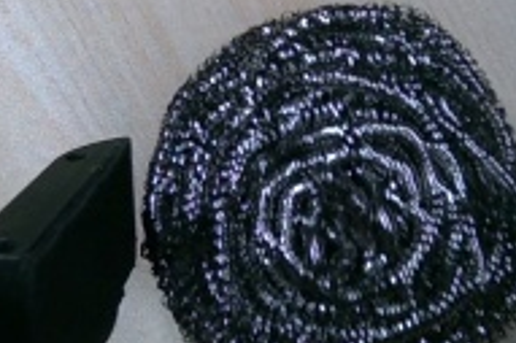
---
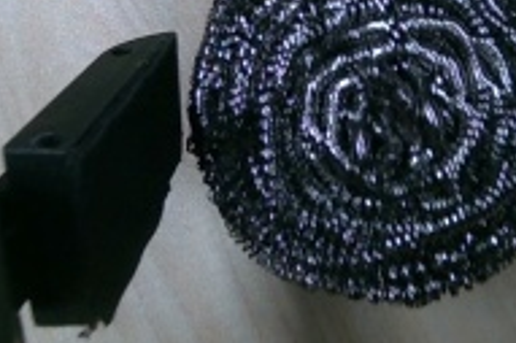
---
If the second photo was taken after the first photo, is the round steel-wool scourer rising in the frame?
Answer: yes
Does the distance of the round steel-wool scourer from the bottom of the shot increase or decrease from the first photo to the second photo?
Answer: increase
